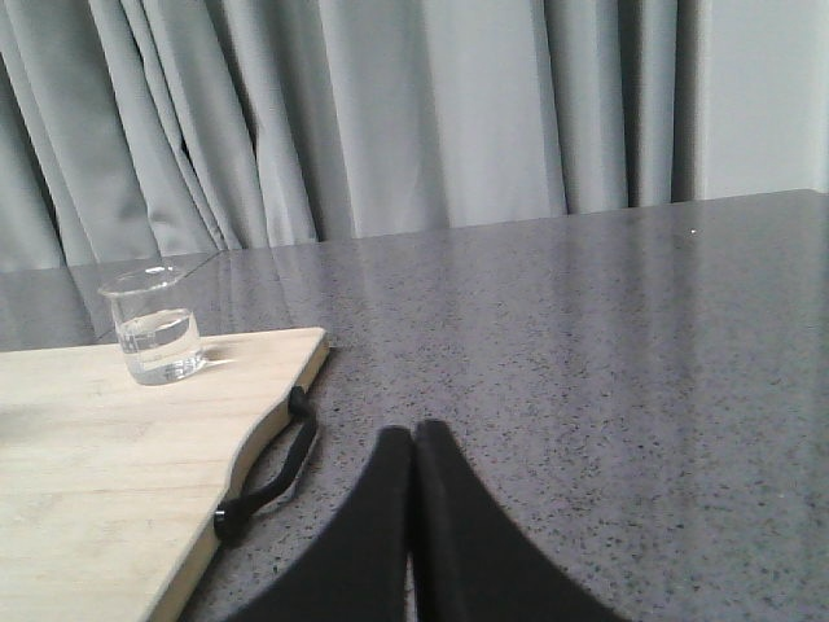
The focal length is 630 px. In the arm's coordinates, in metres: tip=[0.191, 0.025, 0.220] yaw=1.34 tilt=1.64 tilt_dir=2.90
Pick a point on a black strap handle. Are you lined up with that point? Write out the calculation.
Black strap handle: pixel (235, 512)
Going straight down, the gripper lands: below the image
Offset right in the image ~ -0.087 m
Offset up in the image ~ 0.118 m
Image right, in the arm's axes = (cos(yaw), sin(yaw)) = (cos(1.34), sin(1.34)) = (0.229, 0.973)
Image up, in the arm's axes = (-sin(yaw), cos(yaw)) = (-0.973, 0.229)
Move = offset right * image right + offset up * image up = -0.087 * (0.229, 0.973) + 0.118 * (-0.973, 0.229) = (-0.135, -0.058) m
New position = tip + move = (0.191, 0.025) + (-0.135, -0.058) = (0.056, -0.033) m
Length of the move = sqrt((-0.135)**2 + (-0.058)**2) = 0.147 m
Lined up (within 0.02 m)? 0.147 >= 0.02, so no
